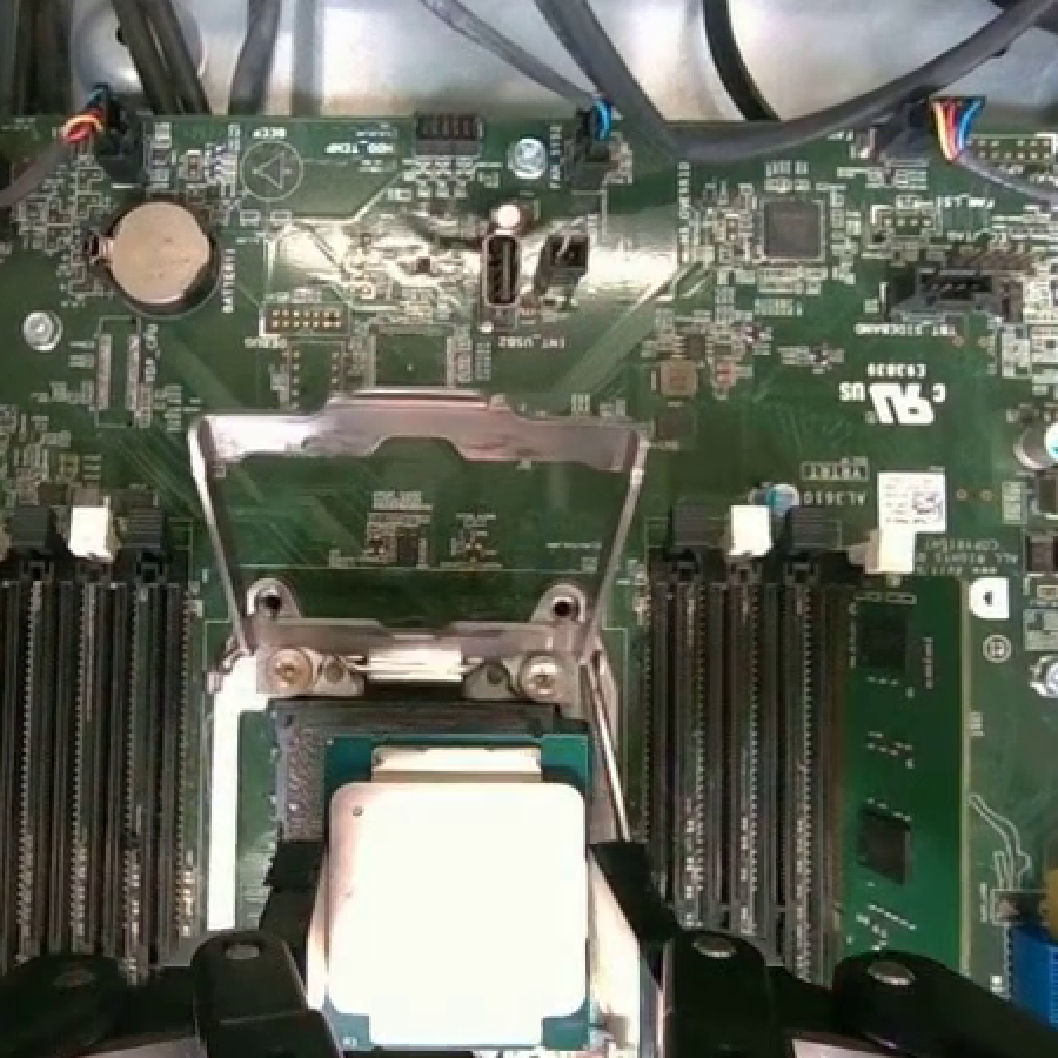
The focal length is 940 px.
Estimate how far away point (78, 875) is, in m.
0.174
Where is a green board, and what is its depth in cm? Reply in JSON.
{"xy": [734, 318], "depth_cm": 18.0}
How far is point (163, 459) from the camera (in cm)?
18.0
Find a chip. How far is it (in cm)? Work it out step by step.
Position in the image: (793, 222)
Edge pixels: (762, 230), (821, 230)
Size in the image = 821 − 762 = 59 px
True size ≈ 1.2 cm
Distance from the camera = focal length × true size / size in the image = 940 × 1.2 / 59 = 19.1 cm
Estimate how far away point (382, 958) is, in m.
0.153
